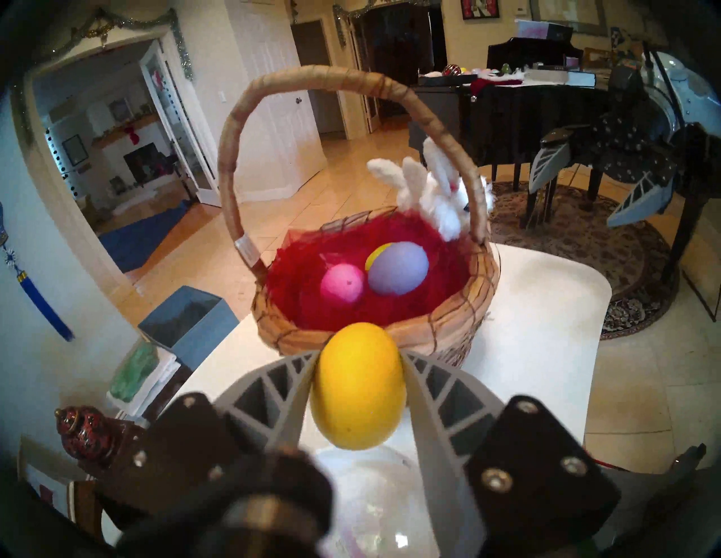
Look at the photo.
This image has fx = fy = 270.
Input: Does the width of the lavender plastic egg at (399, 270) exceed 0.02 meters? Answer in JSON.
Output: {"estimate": true}
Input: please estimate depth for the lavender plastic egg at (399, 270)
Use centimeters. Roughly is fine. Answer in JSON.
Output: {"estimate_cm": 21}
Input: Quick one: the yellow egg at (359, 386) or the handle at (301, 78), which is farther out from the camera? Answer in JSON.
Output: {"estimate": "handle"}
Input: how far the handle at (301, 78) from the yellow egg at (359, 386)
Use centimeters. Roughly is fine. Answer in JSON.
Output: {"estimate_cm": 18}
